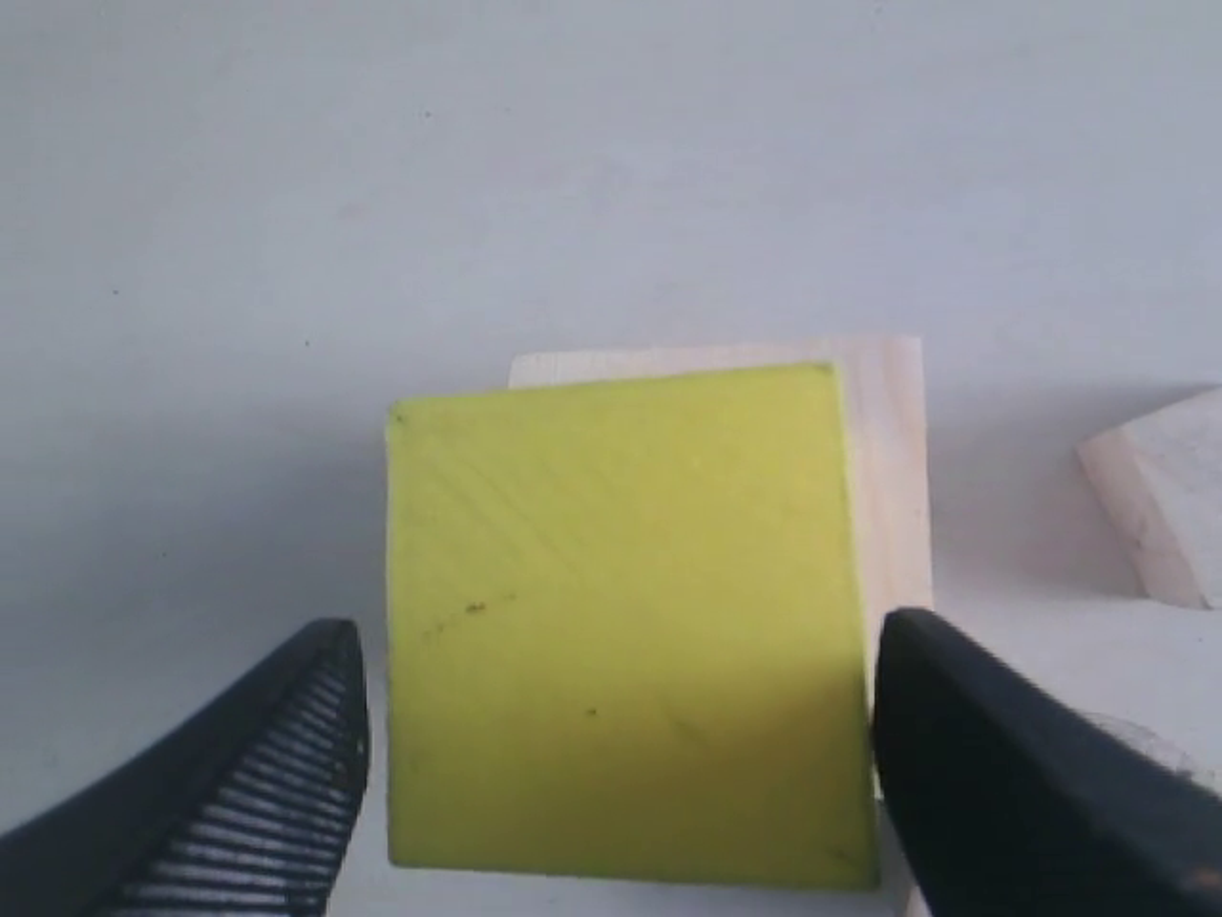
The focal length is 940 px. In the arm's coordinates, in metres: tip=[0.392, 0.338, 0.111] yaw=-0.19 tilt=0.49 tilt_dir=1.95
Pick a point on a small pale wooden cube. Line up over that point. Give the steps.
Small pale wooden cube: pixel (1156, 467)
Spot straight below the gripper: (620, 684)
Gap right in the picture ≈ 0.087 m
Gap up in the picture ≈ 0.031 m
Picture right, in the arm's axes = (cos(yaw), sin(yaw)) = (cos(-0.19), sin(-0.19)) = (0.982, -0.189)
Picture up, in the arm's axes = (-sin(yaw), cos(yaw)) = (0.189, 0.982)
Move = gap right × picture right + gap up × picture up = 0.087 × (0.982, -0.189) + 0.031 × (0.189, 0.982) = (0.091, 0.014) m
Target = tip + move = (0.392, 0.338) + (0.091, 0.014) = (0.483, 0.352) m
Length of the move = √(0.091² + 0.014²) = 0.092 m
Lined up already (within 0.02 m)? 0.092 ≥ 0.02, so no
